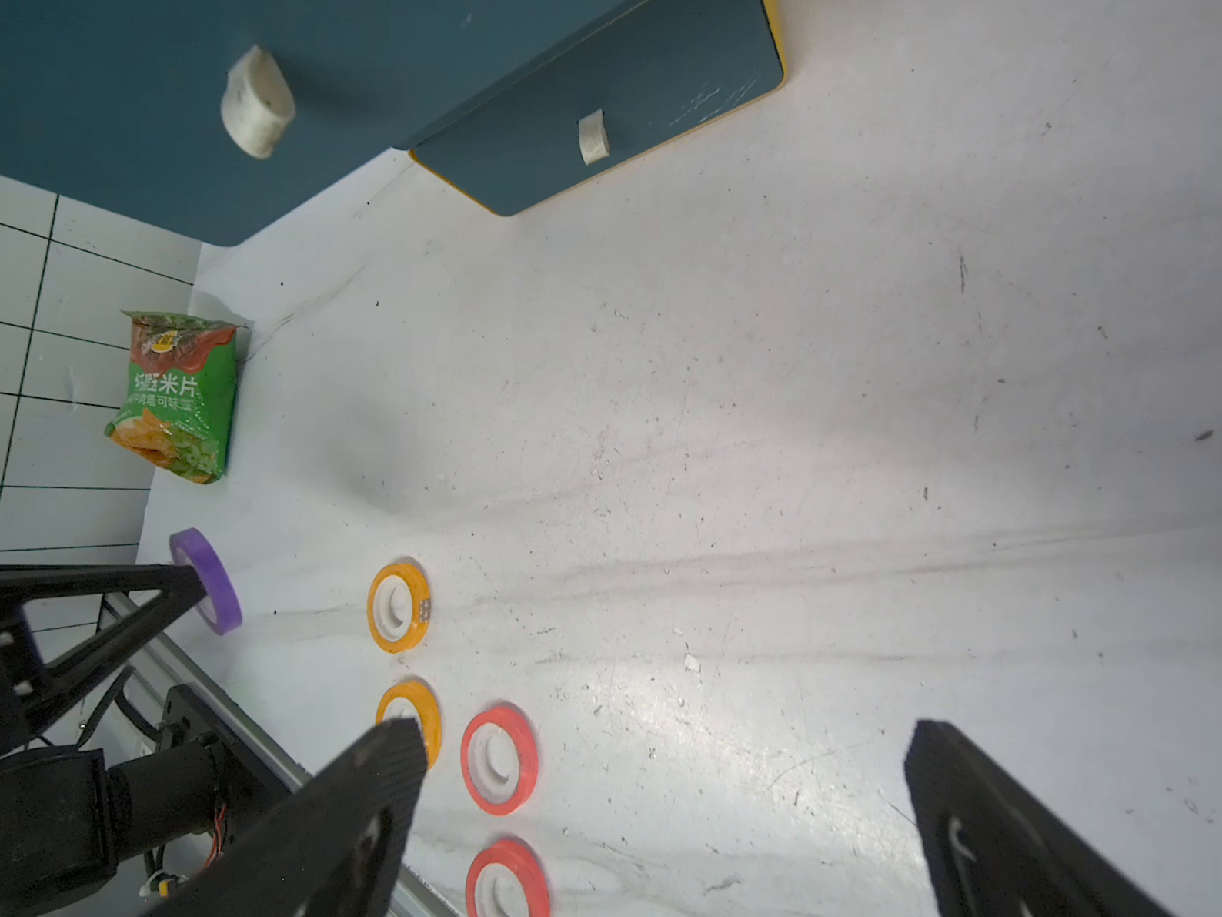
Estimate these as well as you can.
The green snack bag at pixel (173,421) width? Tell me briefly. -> Roughly 9.8 cm.
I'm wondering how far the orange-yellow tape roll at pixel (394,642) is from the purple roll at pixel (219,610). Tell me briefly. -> My estimate is 12.4 cm.
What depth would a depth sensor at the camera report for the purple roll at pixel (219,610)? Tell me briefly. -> That's 23.6 cm.
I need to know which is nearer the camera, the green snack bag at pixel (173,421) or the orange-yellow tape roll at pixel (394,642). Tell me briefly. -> Closer: the orange-yellow tape roll
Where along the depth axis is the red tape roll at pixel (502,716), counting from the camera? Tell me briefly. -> About 30.1 cm from the camera.
